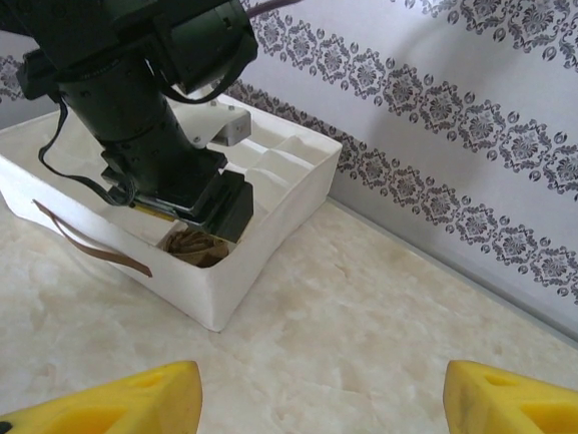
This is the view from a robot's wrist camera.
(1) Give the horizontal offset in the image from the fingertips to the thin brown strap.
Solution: left: 9.1 inches
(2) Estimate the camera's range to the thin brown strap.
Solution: 16.8 inches
